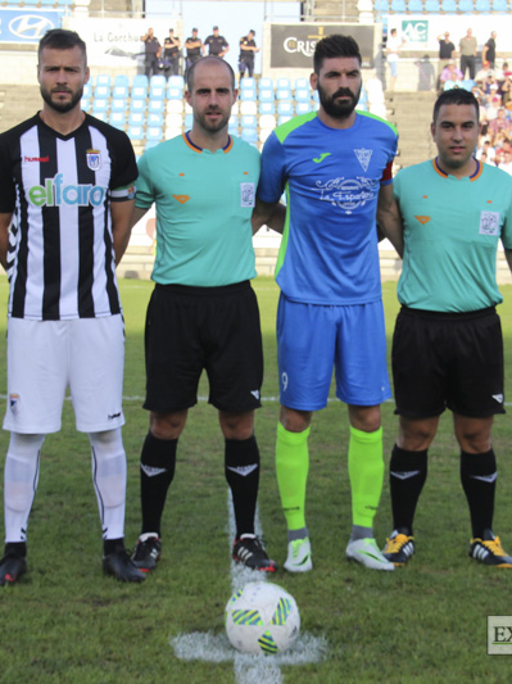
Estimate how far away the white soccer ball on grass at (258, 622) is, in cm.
353.1
